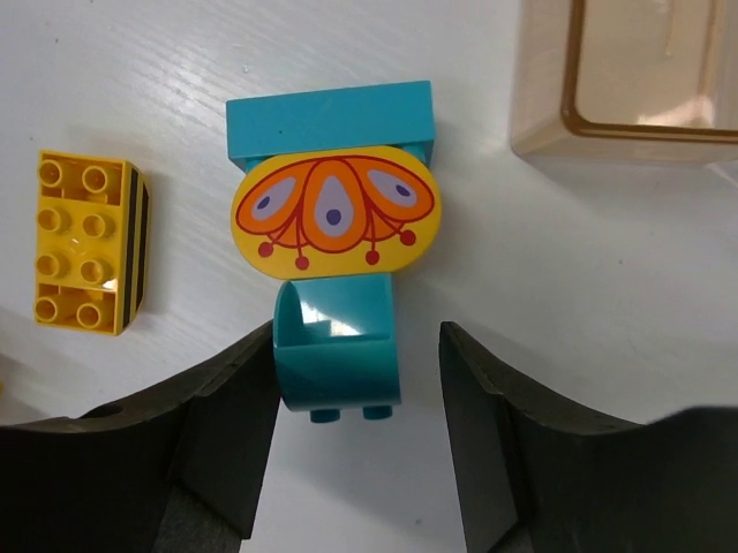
How far back from the lens is the surface at (9, 393)?
~7.4 in.
I'd like the distance from the camera to the surface at (261, 316).
~7.0 in.
If I'm looking through this camera, how far away is the surface at (233, 301)?
~7.0 in.
how far away is the surface at (292, 131) from the camera in this shot
~5.4 in.
What's the camera depth reading for the surface at (663, 158)?
~6.0 in.
The surface at (302, 535) is how far from the camera?
~7.5 in.
